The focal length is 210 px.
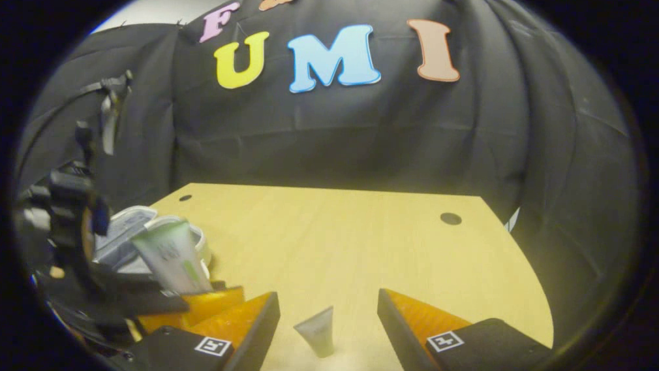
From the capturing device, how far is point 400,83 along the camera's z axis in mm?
578

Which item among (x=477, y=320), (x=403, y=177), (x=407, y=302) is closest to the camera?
(x=407, y=302)

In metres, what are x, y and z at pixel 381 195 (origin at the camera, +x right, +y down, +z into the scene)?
(0.145, 0.031, 0.570)

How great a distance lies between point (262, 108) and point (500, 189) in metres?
0.963

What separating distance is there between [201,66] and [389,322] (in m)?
1.248

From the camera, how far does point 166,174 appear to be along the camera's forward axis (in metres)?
0.957

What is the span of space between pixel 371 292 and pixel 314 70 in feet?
2.469

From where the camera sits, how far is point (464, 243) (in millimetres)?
333

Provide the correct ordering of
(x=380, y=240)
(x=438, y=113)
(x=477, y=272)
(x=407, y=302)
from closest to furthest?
(x=407, y=302) → (x=477, y=272) → (x=380, y=240) → (x=438, y=113)

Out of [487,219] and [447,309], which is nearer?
[447,309]

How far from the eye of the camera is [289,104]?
2.326ft

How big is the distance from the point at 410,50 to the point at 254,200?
75.6 cm

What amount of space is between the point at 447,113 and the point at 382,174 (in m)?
0.334

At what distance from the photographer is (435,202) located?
20.00 inches

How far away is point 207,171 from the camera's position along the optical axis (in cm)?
93.7

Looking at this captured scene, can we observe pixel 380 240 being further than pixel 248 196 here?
No

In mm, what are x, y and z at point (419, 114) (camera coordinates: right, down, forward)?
(291, -265, 597)

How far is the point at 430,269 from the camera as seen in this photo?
0.943 feet

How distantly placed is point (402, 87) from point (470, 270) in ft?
2.005

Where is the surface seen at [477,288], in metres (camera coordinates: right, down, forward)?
(0.235, 0.176, 0.225)

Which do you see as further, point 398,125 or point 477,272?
point 398,125

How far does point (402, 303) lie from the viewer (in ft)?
0.373

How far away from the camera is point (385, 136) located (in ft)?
2.151
